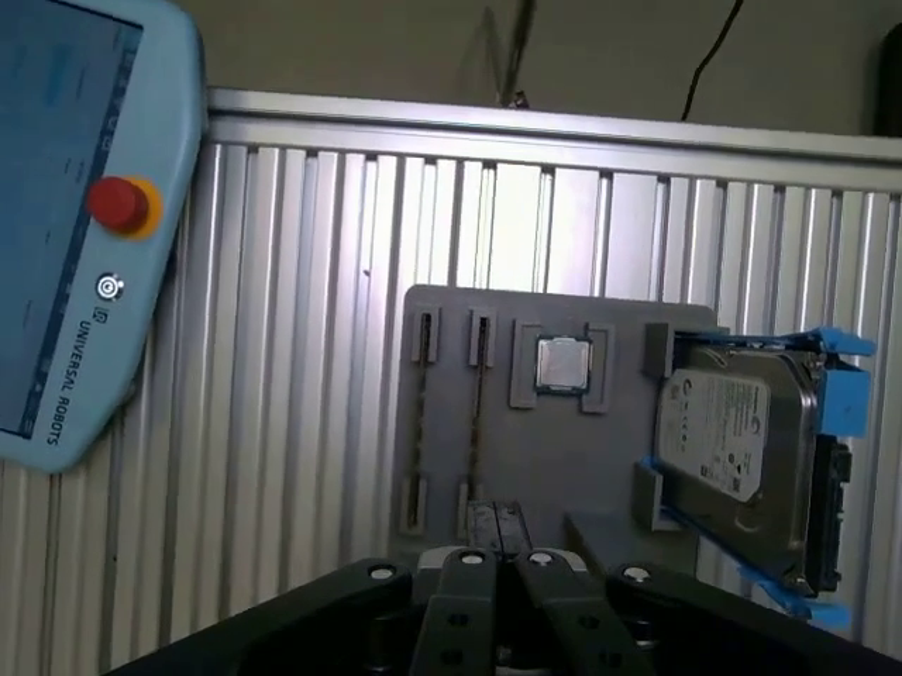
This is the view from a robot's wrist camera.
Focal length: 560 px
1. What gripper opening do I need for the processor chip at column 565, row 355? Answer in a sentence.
The real-world width of the processor chip at column 565, row 355 is close to 0.033 metres.
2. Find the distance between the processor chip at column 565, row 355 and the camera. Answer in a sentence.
The depth of the processor chip at column 565, row 355 is 0.356 metres.
